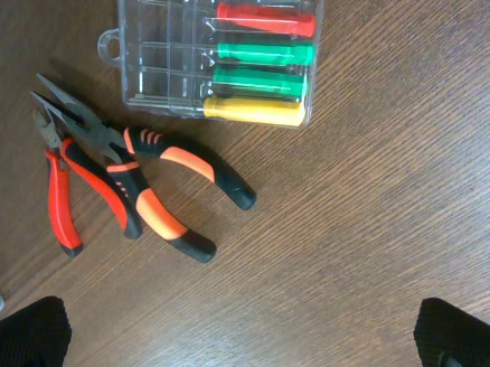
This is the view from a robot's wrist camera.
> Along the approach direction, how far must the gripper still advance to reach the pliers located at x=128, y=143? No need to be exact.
145 millimeters.
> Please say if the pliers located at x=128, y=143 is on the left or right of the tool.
Left.
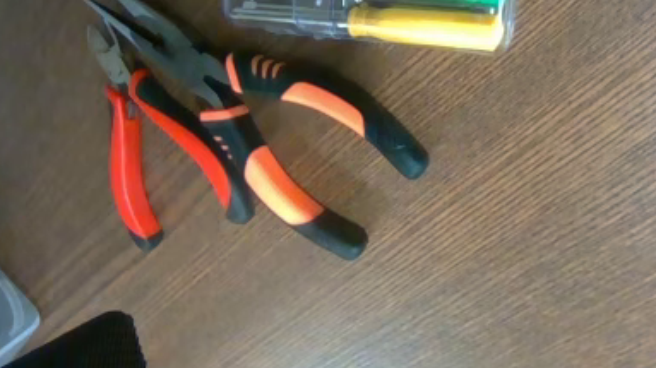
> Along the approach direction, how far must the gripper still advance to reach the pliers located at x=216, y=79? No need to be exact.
149 millimeters.
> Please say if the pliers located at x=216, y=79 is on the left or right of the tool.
Left.
